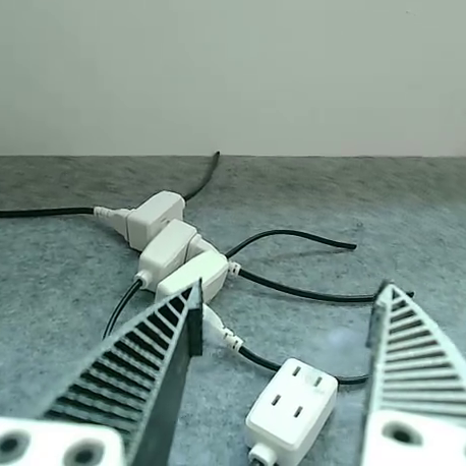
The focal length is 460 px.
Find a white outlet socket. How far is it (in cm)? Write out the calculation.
Position in the image: (293, 406)
Opposite edges: (257, 398), (318, 434)
Size in pixels = sqrt((318 - 257)^2 + (434 - 398)^2) = 71 px
Actual size ≈ 3.3 cm
Depth = focal length * actual size / size in pixels = 460 * 3.3 / 71 = 21.4 cm
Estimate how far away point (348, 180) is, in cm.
47.2
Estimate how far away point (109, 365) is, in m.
0.092
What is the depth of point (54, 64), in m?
0.405
